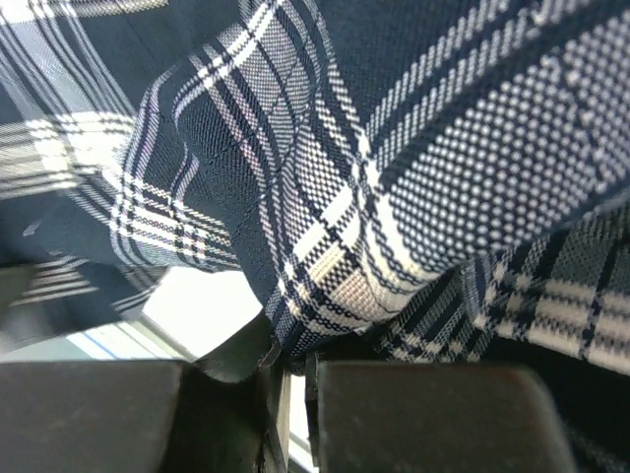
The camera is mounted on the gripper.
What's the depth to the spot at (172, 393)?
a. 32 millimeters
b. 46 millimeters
a. 32 millimeters
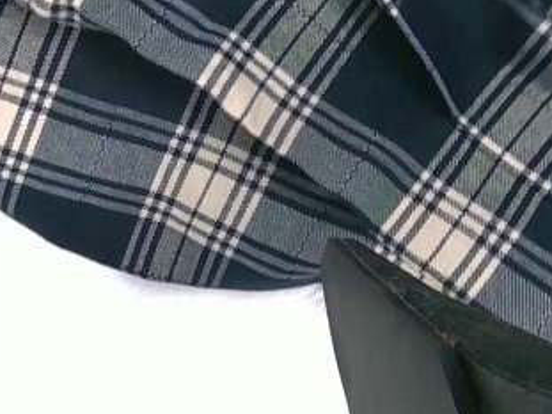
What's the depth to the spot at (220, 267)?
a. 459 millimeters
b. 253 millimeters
b. 253 millimeters
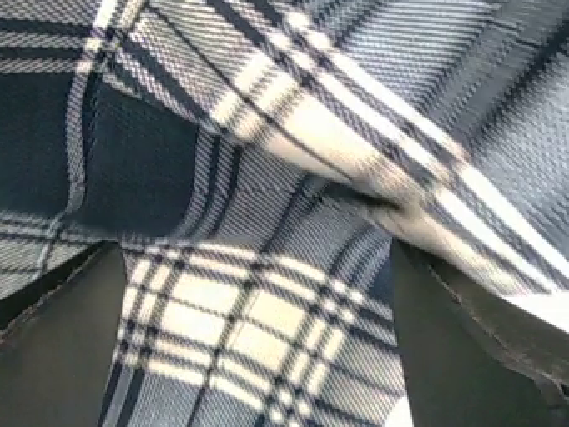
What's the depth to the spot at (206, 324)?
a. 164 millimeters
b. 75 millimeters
a. 164 millimeters
